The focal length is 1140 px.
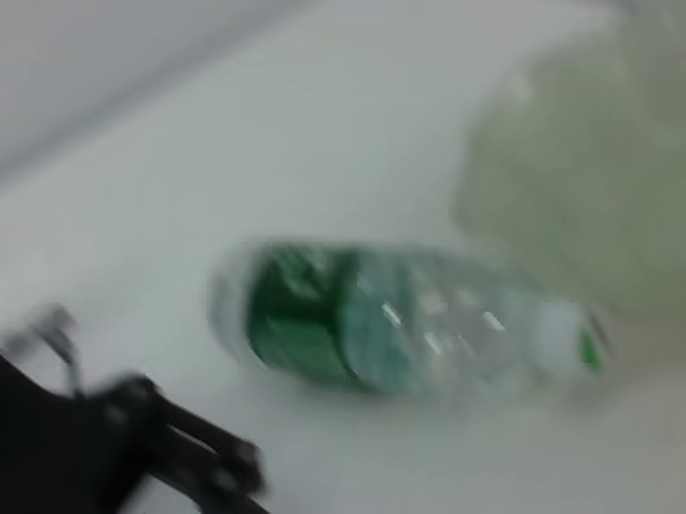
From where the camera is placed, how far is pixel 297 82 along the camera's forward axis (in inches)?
31.11

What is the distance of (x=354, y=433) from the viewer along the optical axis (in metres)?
0.475

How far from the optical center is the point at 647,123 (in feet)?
1.747

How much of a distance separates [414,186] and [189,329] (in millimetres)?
143

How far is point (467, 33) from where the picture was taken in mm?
747

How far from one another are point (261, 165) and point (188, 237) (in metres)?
0.072

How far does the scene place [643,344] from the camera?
45.2 cm

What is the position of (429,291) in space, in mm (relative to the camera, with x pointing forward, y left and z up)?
(445, -34, -14)

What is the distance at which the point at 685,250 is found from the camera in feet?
1.574

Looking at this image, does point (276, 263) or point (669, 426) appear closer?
point (669, 426)

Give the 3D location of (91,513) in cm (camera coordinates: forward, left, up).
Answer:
(33.3, 7.3, -7.5)

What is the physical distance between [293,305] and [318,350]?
0.072 feet

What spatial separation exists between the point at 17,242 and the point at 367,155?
248 millimetres

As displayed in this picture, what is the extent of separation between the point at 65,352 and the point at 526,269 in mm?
278

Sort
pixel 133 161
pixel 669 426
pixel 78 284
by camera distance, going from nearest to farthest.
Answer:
pixel 669 426 → pixel 78 284 → pixel 133 161

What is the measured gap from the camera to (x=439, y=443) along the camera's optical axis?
0.452 m

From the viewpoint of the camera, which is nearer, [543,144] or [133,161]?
[543,144]

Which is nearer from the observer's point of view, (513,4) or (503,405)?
(503,405)

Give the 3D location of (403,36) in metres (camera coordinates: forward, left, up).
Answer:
(0.784, -0.041, 0.150)

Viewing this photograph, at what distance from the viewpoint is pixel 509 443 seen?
43.7 centimetres

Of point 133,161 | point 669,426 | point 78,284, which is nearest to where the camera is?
point 669,426

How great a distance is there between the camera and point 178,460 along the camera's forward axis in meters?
0.345

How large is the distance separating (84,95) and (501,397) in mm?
501
